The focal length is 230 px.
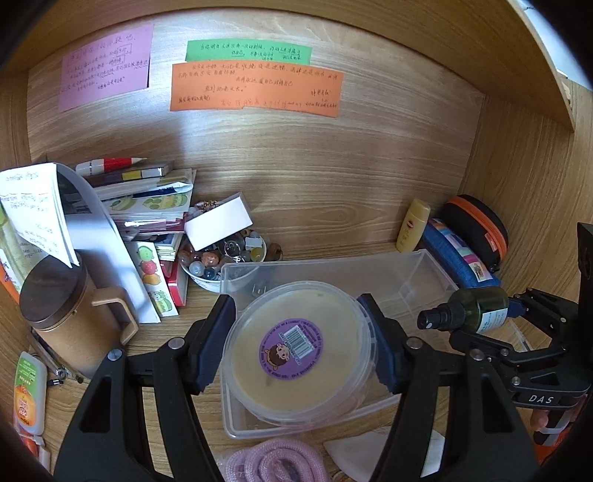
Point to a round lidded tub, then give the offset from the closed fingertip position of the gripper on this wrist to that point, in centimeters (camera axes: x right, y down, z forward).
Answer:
(296,352), offset (0.0, 0.9, -4.8)

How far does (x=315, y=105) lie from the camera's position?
24.9 centimetres

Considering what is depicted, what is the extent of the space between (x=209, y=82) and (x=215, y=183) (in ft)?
0.428

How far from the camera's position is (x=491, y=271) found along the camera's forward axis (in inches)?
11.40

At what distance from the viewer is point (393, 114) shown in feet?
0.909

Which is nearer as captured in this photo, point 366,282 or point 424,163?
point 366,282

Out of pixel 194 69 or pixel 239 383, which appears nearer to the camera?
pixel 239 383

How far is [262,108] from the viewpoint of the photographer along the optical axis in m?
0.237

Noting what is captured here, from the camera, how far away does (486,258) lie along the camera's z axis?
0.934 ft

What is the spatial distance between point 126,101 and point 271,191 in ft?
0.766

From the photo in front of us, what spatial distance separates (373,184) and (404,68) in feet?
0.644

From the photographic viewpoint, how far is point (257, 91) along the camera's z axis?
222 millimetres

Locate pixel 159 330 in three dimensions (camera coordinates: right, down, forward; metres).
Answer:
(-0.159, 0.106, 0.215)

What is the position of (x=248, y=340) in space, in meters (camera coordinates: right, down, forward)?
(-0.021, 0.044, 0.092)

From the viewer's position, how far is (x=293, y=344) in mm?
85

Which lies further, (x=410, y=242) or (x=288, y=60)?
(x=410, y=242)

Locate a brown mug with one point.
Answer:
(70, 311)

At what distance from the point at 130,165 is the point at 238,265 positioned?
17.3 centimetres

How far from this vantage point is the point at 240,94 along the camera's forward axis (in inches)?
8.64

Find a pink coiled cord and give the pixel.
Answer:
(274,463)
